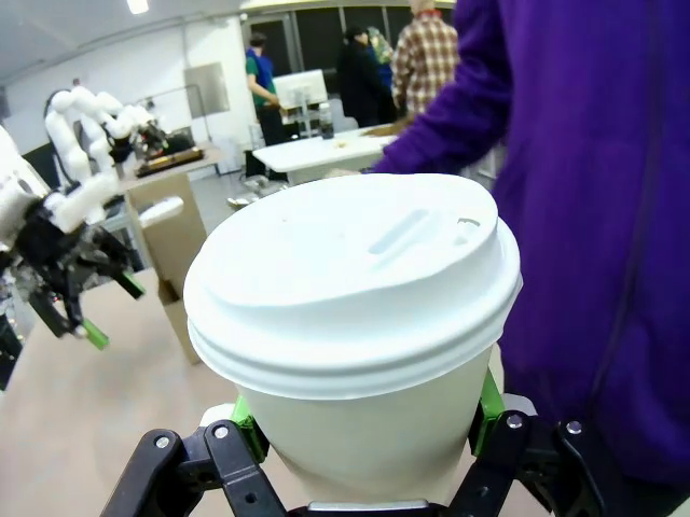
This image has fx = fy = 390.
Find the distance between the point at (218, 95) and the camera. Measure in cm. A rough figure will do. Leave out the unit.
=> 483
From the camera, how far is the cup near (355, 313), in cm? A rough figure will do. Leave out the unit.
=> 7
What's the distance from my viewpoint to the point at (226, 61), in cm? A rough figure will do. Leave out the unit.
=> 472
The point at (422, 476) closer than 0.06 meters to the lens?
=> no
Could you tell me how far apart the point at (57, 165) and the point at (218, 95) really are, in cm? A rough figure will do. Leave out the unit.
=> 320
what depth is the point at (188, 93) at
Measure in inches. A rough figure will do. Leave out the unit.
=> 185
